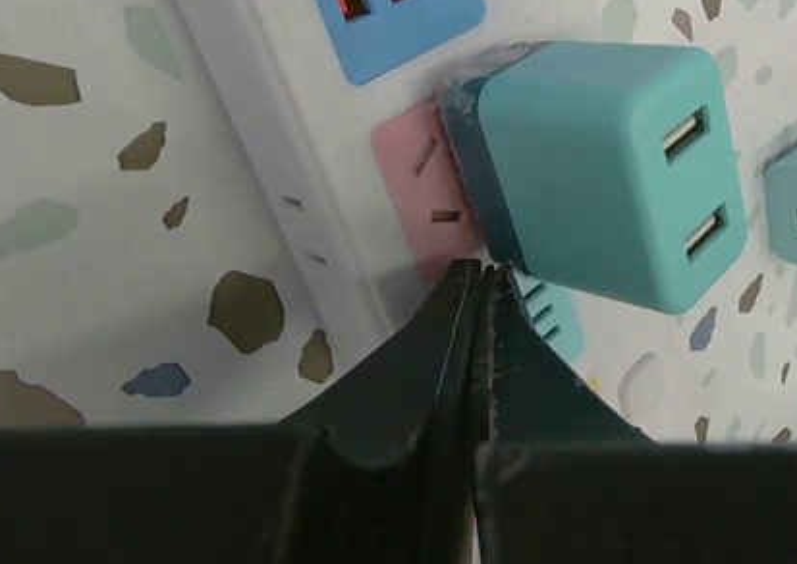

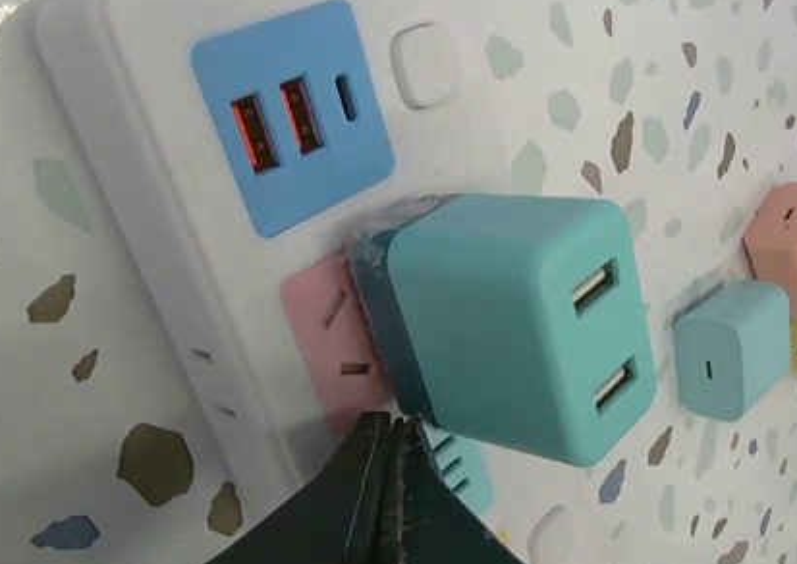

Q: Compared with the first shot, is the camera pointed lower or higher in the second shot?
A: Higher
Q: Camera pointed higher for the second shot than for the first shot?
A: Yes
